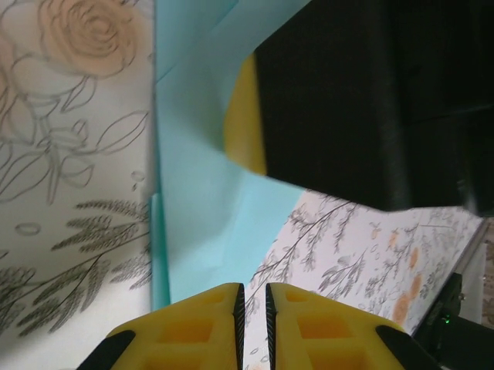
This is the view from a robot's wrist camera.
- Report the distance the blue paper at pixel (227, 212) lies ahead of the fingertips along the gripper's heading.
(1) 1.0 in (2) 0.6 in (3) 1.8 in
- 3
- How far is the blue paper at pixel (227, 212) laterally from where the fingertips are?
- Left by 0.5 in
